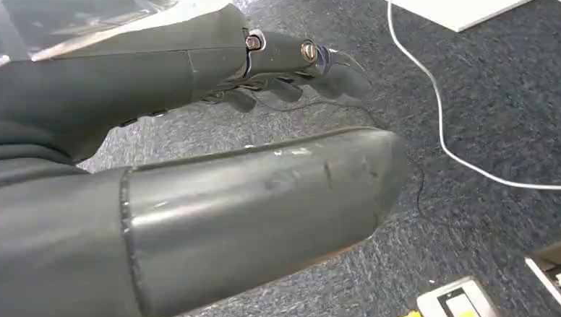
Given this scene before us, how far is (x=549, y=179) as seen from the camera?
0.609 m

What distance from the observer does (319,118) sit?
884 mm

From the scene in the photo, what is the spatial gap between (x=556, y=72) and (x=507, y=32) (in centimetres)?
18.8

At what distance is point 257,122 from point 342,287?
531 mm

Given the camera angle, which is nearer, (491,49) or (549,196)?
(549,196)

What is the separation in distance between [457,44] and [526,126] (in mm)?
326

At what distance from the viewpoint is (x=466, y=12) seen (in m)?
0.938

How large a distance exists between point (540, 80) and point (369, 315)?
703 mm

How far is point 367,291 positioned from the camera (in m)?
0.599

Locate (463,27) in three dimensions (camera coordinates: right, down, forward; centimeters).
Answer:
(54.6, -39.0, 90.5)

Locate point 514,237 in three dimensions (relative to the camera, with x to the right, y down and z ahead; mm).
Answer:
(450, 152, 572)

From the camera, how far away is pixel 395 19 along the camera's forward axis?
3.337ft

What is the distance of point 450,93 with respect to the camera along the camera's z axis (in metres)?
0.795

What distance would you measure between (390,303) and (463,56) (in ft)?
2.275

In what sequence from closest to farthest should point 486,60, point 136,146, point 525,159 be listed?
point 525,159 < point 486,60 < point 136,146

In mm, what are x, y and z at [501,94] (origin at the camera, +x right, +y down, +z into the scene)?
(550, -160, 749)

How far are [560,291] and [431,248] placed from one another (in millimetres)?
210

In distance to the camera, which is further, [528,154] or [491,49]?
[491,49]

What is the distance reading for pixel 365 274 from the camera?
61.5 cm

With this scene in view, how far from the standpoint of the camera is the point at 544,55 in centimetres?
77.5

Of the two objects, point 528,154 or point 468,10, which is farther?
point 468,10

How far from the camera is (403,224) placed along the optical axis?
647mm

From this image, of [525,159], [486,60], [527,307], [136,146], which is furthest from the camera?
[136,146]
